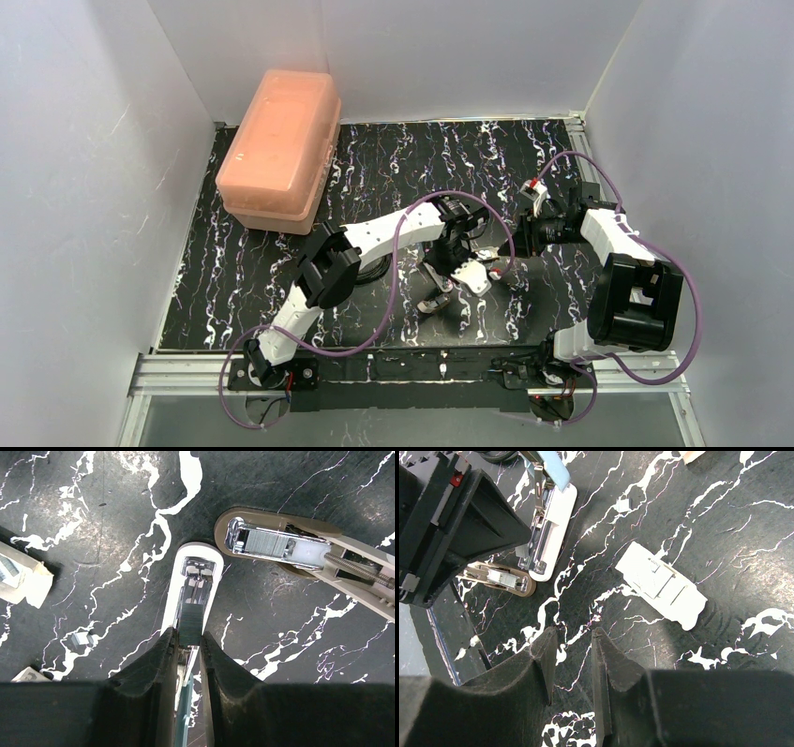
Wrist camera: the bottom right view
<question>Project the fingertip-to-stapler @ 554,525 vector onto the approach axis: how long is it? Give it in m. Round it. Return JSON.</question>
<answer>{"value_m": 0.15}</answer>
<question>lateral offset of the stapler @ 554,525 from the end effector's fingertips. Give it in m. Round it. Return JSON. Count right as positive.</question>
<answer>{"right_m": -0.02}</answer>
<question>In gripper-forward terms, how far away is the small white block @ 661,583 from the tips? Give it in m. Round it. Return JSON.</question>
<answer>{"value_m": 0.07}</answer>
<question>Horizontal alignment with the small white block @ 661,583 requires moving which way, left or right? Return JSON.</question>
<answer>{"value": "right"}</answer>
